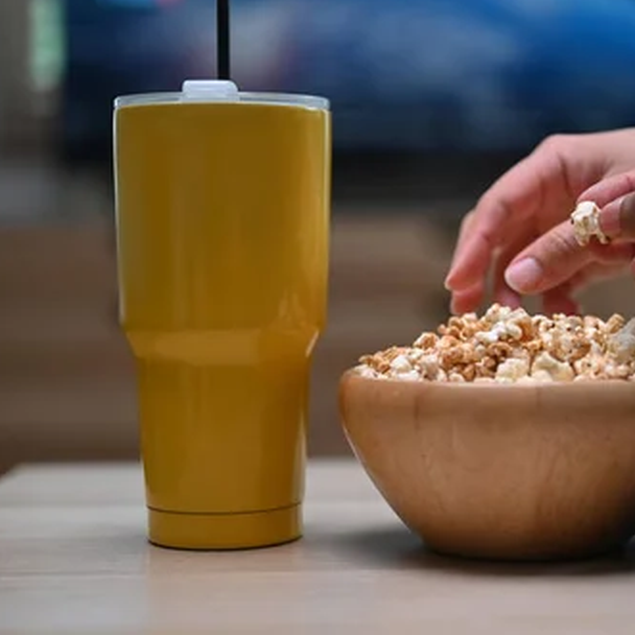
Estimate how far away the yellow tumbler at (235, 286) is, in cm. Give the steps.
Edges: (221, 79), (221, 548)
Real size ≈ 26.3 cm
Apparent size = 548 − 79 = 469 px
Focal length ≈ 1310 px
Depth = focal length × real size ÷ apparent size = 1310 × 26.3 ÷ 469 = 73.5 cm
